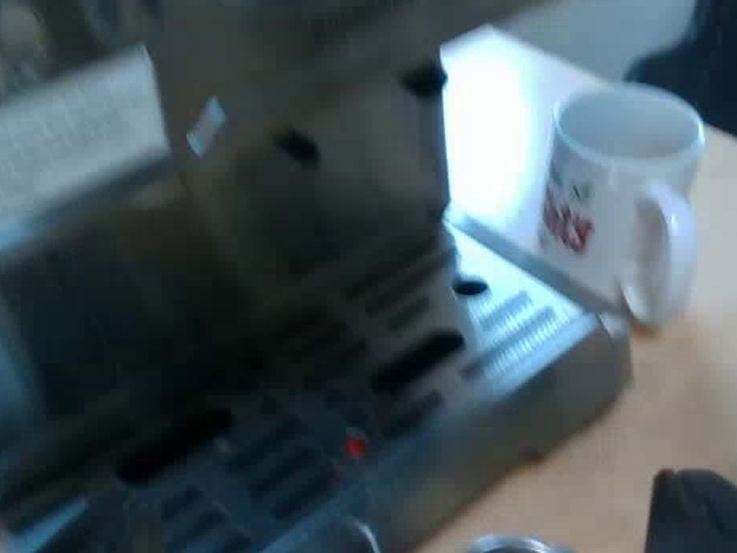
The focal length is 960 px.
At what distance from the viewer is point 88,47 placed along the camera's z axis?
8.56 inches

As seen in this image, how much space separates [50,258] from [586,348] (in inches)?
9.61

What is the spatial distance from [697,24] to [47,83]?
45.30 inches

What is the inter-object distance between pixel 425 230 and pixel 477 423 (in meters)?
0.14

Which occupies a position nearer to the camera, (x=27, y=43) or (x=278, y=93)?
(x=27, y=43)

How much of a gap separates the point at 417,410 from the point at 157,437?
0.370ft

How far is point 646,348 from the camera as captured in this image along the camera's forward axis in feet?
1.76

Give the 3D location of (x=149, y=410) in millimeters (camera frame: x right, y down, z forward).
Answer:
(-96, 59, 423)

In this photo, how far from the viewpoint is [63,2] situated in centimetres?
20.9

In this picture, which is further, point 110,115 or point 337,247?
point 337,247

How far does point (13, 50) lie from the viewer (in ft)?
0.68

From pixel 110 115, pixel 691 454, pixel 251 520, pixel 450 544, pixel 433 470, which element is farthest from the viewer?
pixel 691 454

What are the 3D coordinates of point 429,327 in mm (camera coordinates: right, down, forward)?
(30, 25, 464)

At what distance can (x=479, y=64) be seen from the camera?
2.560ft

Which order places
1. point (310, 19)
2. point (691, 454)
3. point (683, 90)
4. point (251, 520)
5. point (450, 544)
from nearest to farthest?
point (310, 19), point (251, 520), point (450, 544), point (691, 454), point (683, 90)

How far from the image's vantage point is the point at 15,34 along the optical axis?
20.5cm

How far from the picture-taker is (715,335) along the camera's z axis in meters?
0.54

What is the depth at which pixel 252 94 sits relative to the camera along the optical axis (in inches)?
10.09

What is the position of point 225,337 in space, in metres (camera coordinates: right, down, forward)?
(-0.068, 0.029, 0.457)

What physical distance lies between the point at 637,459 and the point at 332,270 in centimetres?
18.0

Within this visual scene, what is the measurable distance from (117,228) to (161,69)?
0.554 ft

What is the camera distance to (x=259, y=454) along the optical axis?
0.40 metres

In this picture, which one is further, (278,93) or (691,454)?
(691,454)
